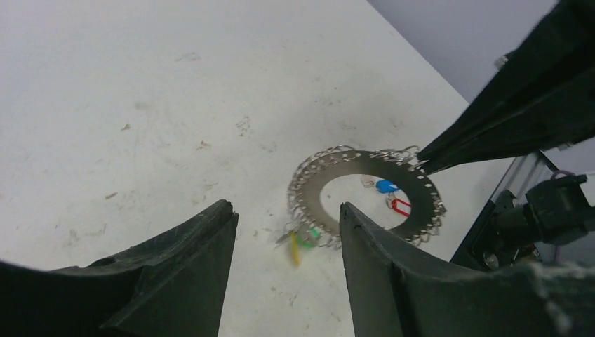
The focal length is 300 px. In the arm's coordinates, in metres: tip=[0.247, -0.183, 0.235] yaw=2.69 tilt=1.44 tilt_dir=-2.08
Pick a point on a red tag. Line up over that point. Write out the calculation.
Red tag: at (397, 200)
Going straight down, the gripper lands at: (215, 286)
Gap right in the picture ~ 0.262 m
Gap up in the picture ~ 0.147 m
Picture right, in the arm's axes = (cos(yaw), sin(yaw)) = (cos(2.69), sin(2.69)) = (-0.900, 0.436)
Picture up, in the arm's axes = (-sin(yaw), cos(yaw)) = (-0.436, -0.900)
Move = gap right * picture right + gap up * picture up = 0.262 * (-0.900, 0.436) + 0.147 * (-0.436, -0.900) = (-0.300, -0.018) m
Goal = tip + move = (0.247, -0.183) + (-0.300, -0.018) = (-0.053, -0.201) m
Distance to move = sqrt((-0.300)**2 + (-0.018)**2) = 0.301 m
Lined up already (within 0.02 m)? 0.301 >= 0.02, so no
